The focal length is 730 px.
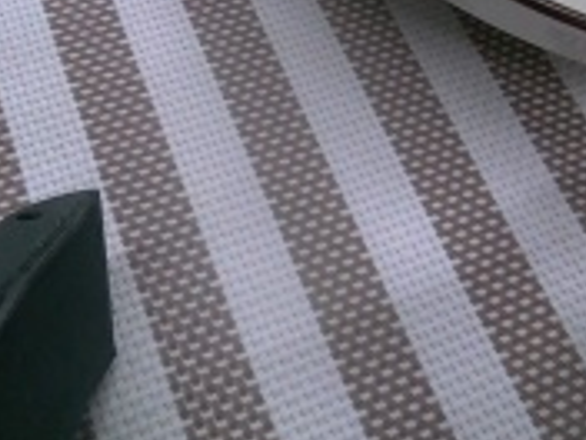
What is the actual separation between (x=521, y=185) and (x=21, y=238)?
7.8cm

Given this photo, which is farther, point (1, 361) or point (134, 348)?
point (134, 348)

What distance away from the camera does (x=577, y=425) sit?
0.104 m

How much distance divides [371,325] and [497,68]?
52 mm

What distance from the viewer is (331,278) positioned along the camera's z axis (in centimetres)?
11.0

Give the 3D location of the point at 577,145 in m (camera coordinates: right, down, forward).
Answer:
(0.048, -0.013, 0.121)

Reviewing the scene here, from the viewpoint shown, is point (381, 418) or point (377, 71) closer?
point (381, 418)

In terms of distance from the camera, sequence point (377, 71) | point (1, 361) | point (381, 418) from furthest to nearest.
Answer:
point (377, 71) → point (381, 418) → point (1, 361)

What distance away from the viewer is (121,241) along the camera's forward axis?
0.110 metres

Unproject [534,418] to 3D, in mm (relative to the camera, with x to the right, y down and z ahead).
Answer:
(35, 28, 104)

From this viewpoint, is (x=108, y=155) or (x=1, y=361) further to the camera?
(x=108, y=155)

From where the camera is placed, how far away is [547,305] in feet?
0.361

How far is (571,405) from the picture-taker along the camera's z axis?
0.344ft

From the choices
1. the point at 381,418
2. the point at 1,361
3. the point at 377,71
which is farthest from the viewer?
the point at 377,71

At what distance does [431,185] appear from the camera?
4.59 inches

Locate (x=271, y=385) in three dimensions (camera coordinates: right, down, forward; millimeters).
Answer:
(-3, 23, 104)

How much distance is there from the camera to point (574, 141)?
121 millimetres

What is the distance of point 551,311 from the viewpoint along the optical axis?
110 millimetres

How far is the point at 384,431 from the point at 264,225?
0.035 metres

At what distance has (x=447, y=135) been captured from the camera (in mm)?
120

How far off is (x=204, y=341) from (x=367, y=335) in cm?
2.4

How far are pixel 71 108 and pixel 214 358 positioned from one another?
47 mm
